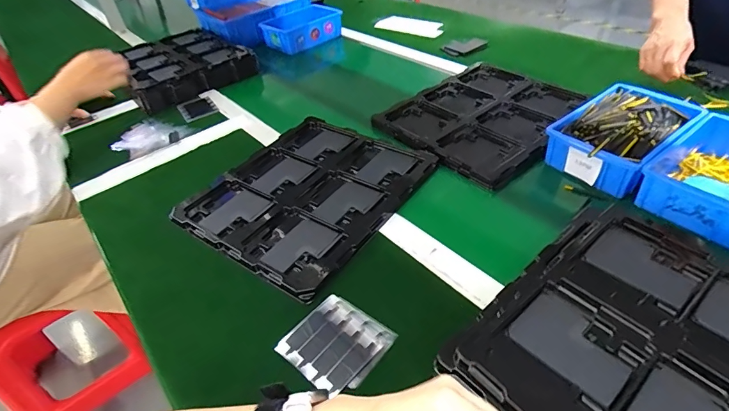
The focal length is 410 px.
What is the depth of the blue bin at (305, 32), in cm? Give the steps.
Edge pixels: (264, 42), (342, 13)
Physical span ~ 22.6 cm
Span in pixels = sqrt((342 - 264)**2 + (42 - 13)**2) = 83 px
Depth = focal length * physical span / span in pixels = 410 * 22.6 / 83 = 111.6 cm
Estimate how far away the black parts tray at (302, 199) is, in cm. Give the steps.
Edge pixels: (170, 217), (436, 157)
Physical span ~ 41.6 cm
Span in pixels = sqrt((436 - 170)**2 + (217 - 157)**2) = 273 px
Depth = focal length * physical span / span in pixels = 410 * 41.6 / 273 = 62.5 cm
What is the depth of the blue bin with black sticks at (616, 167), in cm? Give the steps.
Edge pixels: (544, 159), (707, 111)
Physical span ~ 25.7 cm
Span in pixels = sqrt((707 - 544)**2 + (159 - 111)**2) = 170 px
Depth = focal length * physical span / span in pixels = 410 * 25.7 / 170 = 62.0 cm
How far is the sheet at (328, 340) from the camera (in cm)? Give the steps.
Edge pixels: (362, 310), (306, 378)
Physical span ~ 9.4 cm
Span in pixels = sqrt((362 - 306)**2 + (378 - 310)**2) = 88 px
Depth = focal length * physical span / span in pixels = 410 * 9.4 / 88 = 43.8 cm
